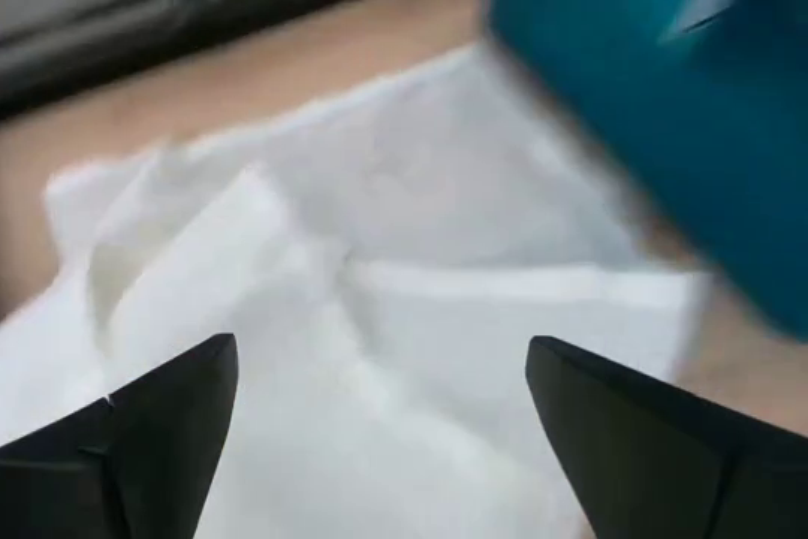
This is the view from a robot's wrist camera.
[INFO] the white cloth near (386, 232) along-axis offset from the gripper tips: 13.1 centimeters
